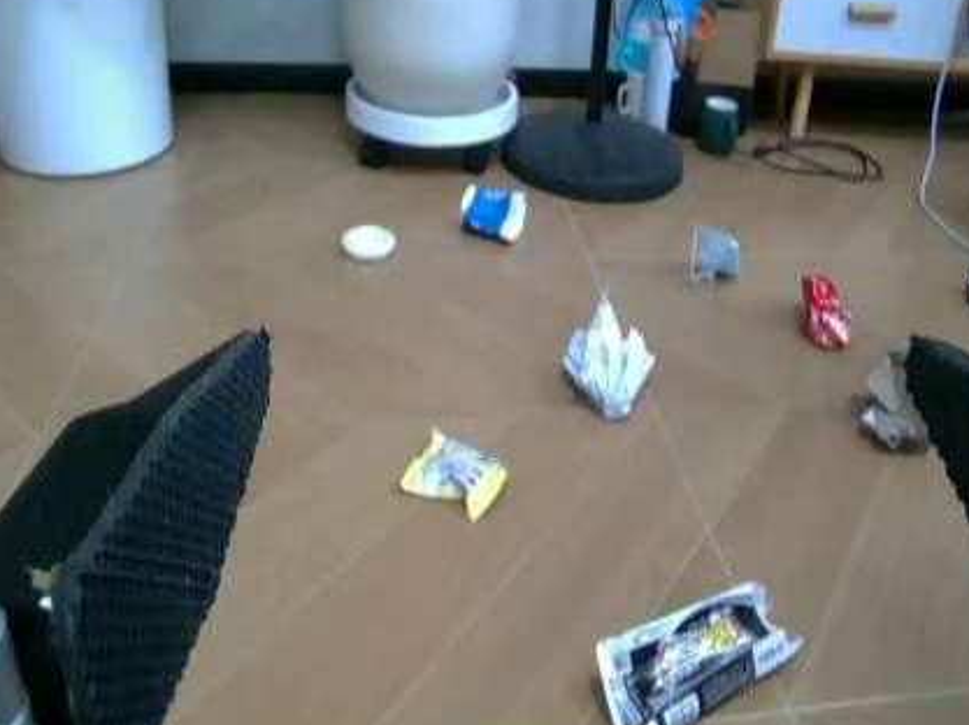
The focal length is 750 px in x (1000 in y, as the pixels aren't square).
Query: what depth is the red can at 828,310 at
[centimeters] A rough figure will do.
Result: Its depth is about 119 centimeters.
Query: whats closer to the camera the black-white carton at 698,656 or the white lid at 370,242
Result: The black-white carton, it seems.
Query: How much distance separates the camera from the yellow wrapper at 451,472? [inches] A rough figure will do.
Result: Maybe 36 inches.
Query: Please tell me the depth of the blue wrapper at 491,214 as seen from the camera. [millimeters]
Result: 1404 millimeters or so.
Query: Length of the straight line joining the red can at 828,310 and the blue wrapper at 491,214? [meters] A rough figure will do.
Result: Just about 0.60 meters.
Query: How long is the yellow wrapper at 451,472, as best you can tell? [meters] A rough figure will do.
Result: It measures roughly 0.11 meters.
